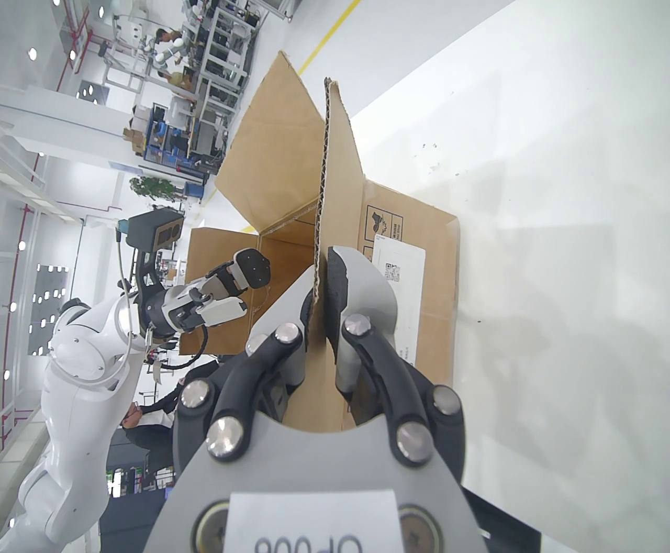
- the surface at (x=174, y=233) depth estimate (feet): 1.0
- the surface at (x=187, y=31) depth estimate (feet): 12.3
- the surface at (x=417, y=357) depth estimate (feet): 0.7
